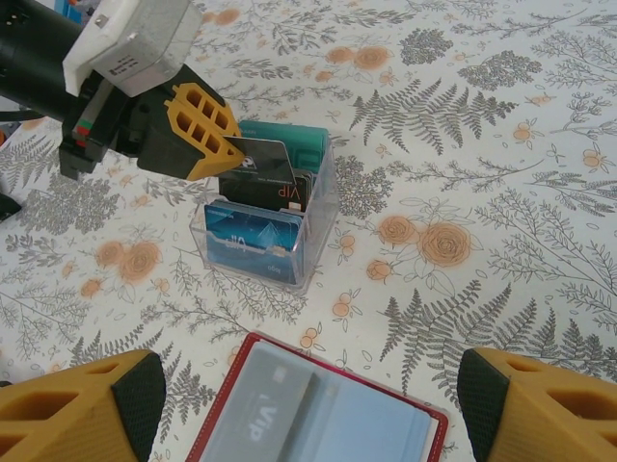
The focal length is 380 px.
jaw tips to the card @ (266, 164) forward along the approach axis = 19.9 centimetres
gripper approach distance the red cover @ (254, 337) = 16.7 centimetres
the card @ (266, 164) left or right of hand = left
the red cover left or right of hand = left
